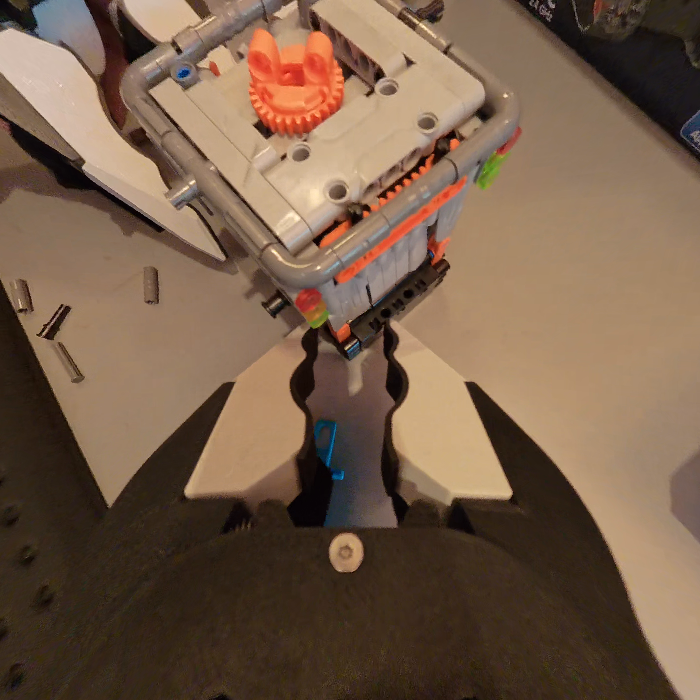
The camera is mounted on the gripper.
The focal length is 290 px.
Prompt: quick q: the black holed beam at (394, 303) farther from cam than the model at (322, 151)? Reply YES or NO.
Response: YES

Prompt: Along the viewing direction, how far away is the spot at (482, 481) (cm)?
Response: ~6.5 centimeters

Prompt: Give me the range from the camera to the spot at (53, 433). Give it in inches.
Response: ~6.6 inches

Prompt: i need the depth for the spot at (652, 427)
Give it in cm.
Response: ~15.5 centimeters

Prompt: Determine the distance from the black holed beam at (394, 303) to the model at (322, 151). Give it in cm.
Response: ~8.3 centimeters

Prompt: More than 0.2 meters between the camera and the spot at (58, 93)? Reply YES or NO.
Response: NO

